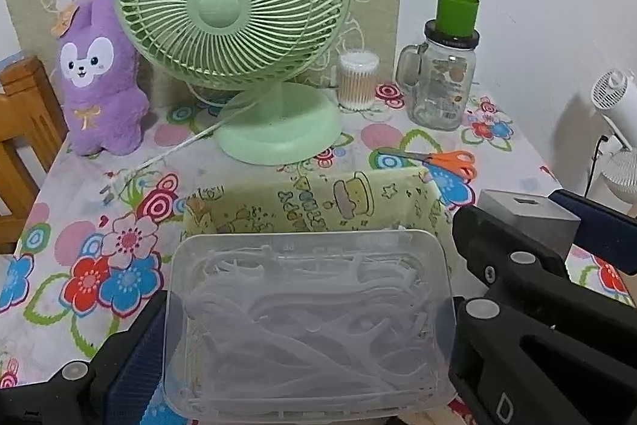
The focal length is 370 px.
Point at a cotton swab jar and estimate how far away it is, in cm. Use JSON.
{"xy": [358, 68], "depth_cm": 49.0}
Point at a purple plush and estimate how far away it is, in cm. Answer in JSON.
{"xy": [106, 106], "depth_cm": 43.6}
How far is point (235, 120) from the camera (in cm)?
48.9
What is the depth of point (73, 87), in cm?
41.8
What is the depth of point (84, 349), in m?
0.288
